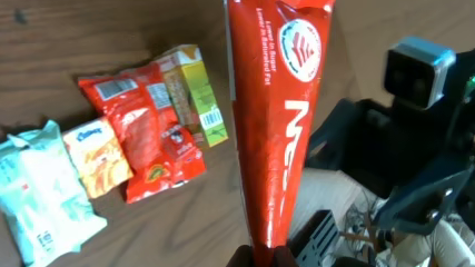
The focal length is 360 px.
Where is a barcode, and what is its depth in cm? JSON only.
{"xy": [114, 87], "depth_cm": 40.8}
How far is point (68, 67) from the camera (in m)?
0.399
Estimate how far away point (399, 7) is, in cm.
85.8
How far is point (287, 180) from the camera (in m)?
0.091
